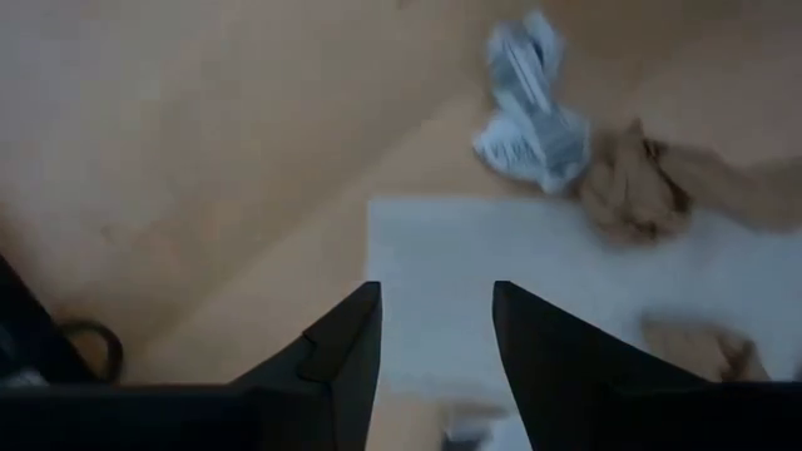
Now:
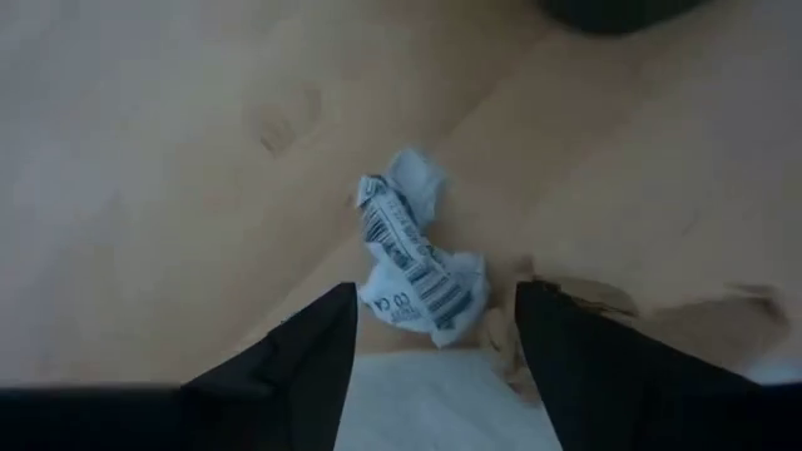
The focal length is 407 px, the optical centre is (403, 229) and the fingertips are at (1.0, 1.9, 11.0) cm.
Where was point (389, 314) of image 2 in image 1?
[504, 161]
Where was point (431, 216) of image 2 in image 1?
[555, 75]
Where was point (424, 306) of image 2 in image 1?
[543, 153]
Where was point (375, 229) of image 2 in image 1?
[508, 80]
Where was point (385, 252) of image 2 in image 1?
[515, 101]
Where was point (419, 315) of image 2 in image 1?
[535, 161]
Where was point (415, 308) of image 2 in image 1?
[532, 155]
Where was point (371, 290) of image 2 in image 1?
[490, 138]
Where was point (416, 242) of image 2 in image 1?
[547, 94]
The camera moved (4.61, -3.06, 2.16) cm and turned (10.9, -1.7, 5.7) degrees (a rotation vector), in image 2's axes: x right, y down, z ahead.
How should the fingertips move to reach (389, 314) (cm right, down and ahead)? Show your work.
In image 1: (504, 161)
Lens distortion: small
Without the rotation = (504, 161) rotated by (-10.9, 1.7, -5.7) degrees = (512, 229)
Shift in x = 512 − 389 = 123 px
Pixels from centre = 512 − 403 = 109 px
Depth = (focal length × move right − pixels from centre × move ahead) ÷ shift = (407 × 4.61 − 109 × 2.16) ÷ 123 = (1876.27 − 235.44) ÷ 123 = 1640.83 ÷ 123 = 13.3 cm
Right of the camera = (x − centre x) × depth ÷ focal length = (389 − 403) × 13.3 ÷ 407 = -0.5 cm
Down from the camera = (y − centre y) × depth ÷ focal length = (314 − 229) × 13.3 ÷ 407 = 2.8 cm
Offset = (right, down, depth) − fingertips = (-0.5, 2.8, 13.3) − (1.0, 1.9, 11.0) = (-1.5, 0.9, 2.3) cm
Between the fingers? no
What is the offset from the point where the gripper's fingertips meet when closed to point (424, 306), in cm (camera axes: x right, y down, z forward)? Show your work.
In image 1: (543, 153)
Lens distortion: small
Without the rotation = (543, 153) rotated by (-10.9, 1.7, -5.7) degrees = (549, 217)
Shift in x = 549 − 424 = 125 px
Pixels from centre = 549 − 403 = 146 px
Depth = (focal length × move right − pixels from centre × move ahead) ÷ shift = (407 × 4.61 − 146 × 2.16) ÷ 125 = (1876.27 − 315.36) ÷ 125 = 1560.91 ÷ 125 = 12.5 cm
Right of the camera = (x − centre x) × depth ÷ focal length = (424 − 403) × 12.5 ÷ 407 = 0.6 cm
Down from the camera = (y − centre y) × depth ÷ focal length = (306 − 229) × 12.5 ÷ 407 = 2.4 cm
Offset = (right, down, depth) − fingertips = (0.6, 2.4, 12.5) − (1.0, 1.9, 11.0) = (-0.4, 0.5, 1.5) cm
Between the fingers? maybe
